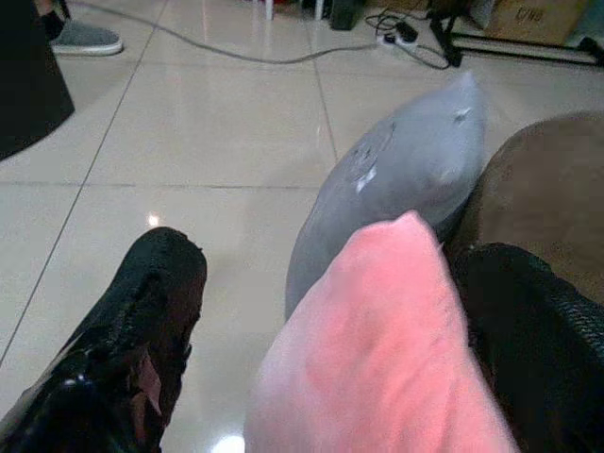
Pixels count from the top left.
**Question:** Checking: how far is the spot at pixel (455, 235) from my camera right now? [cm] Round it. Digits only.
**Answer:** 39

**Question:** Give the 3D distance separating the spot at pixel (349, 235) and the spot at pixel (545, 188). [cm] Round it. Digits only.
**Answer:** 19

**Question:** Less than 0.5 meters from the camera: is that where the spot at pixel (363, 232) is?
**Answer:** yes

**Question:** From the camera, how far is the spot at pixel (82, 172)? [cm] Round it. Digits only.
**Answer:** 85

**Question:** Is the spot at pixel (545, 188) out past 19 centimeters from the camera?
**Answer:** yes

